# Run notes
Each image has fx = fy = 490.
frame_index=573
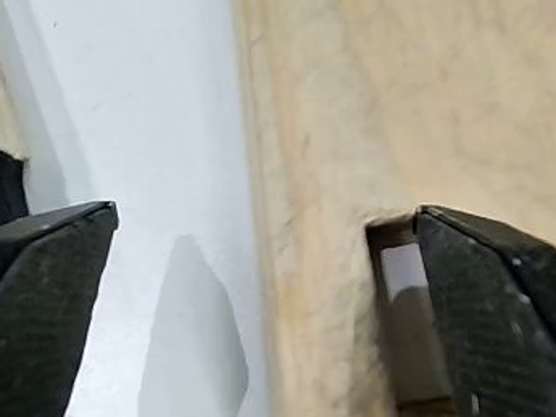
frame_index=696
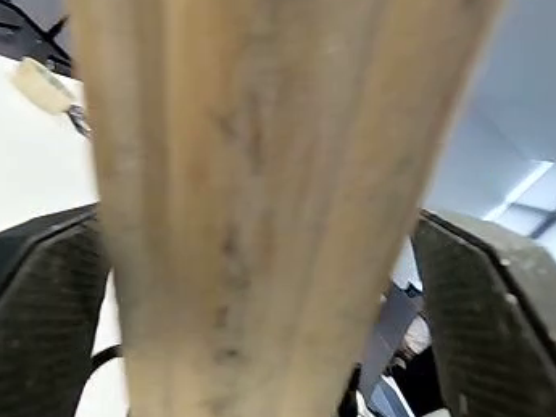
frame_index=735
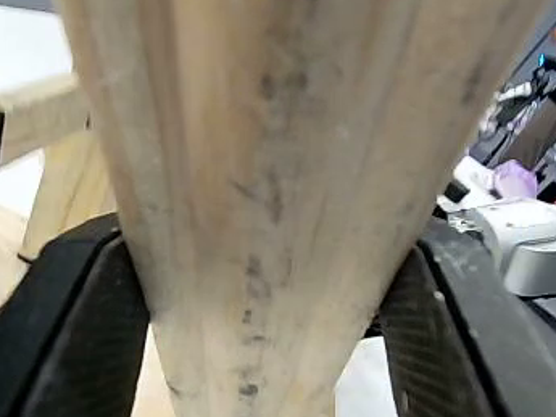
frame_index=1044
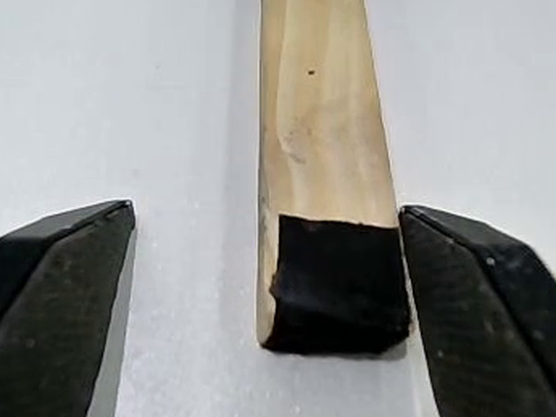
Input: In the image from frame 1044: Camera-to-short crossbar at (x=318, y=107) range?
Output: 108 millimeters.
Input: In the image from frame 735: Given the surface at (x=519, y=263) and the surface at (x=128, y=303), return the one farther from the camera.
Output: The surface at (x=519, y=263).
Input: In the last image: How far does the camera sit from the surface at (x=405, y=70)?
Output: 128 millimeters.
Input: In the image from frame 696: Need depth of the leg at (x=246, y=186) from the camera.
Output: 68 millimeters.
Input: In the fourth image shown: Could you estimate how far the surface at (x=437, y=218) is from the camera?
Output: 88 millimeters.
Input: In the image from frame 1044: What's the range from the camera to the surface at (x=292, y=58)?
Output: 113 millimeters.
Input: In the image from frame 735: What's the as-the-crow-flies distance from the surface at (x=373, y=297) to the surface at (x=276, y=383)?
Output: 35 millimeters.
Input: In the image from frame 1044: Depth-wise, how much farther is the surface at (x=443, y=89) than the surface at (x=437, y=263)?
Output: 45 millimeters.
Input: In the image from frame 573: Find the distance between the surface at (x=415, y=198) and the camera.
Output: 102 millimeters.
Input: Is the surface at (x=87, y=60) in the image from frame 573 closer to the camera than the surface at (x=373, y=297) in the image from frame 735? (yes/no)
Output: No.
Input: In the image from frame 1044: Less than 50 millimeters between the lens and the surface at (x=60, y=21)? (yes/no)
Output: No.
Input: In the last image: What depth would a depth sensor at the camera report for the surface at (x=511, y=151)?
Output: 119 millimeters.
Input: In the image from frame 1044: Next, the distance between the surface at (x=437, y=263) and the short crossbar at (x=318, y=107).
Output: 45 millimeters.
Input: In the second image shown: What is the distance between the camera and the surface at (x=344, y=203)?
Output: 67 millimeters.
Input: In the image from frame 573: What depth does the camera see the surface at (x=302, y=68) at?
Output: 110 millimeters.
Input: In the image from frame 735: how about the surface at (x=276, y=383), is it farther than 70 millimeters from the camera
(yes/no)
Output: Yes.
